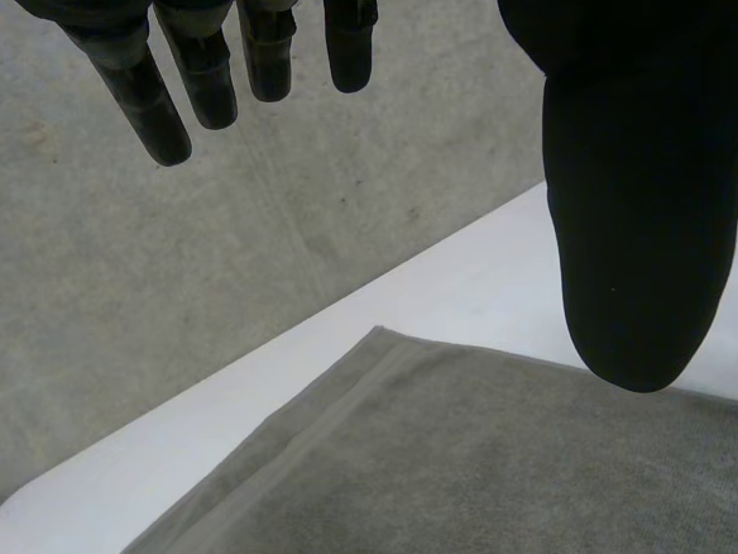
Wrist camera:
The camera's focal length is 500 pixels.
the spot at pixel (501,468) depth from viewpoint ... 42.0 cm
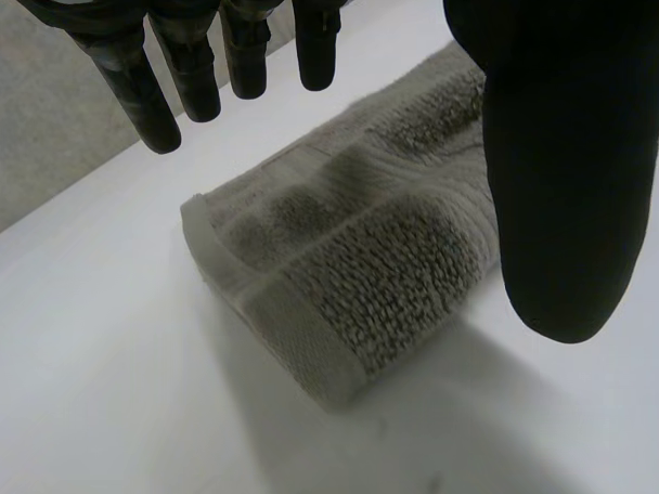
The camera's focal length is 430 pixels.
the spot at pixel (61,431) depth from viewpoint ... 20.3 cm
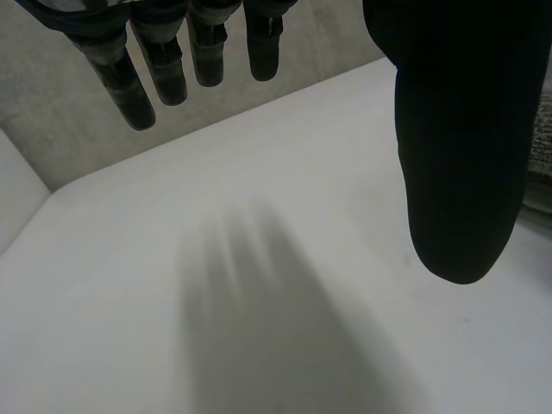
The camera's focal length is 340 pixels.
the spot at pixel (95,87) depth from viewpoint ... 58.2 cm
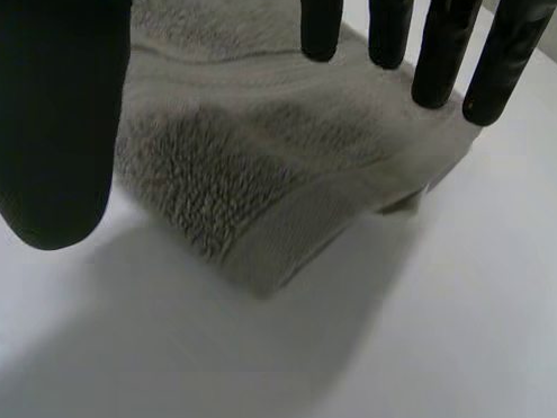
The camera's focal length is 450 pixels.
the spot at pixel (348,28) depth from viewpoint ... 32.2 cm
